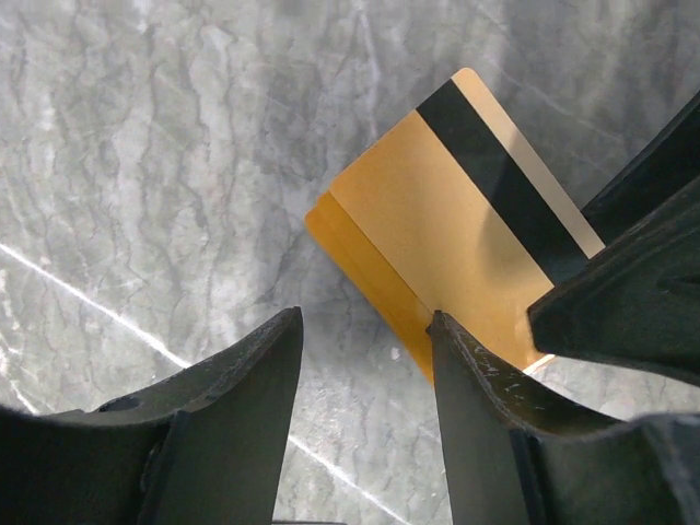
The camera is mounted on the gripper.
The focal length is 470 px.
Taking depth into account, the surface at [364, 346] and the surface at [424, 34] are 100 millimeters apart.
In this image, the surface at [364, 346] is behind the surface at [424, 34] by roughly 22 millimeters.
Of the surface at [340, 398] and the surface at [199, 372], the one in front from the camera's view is the surface at [199, 372].
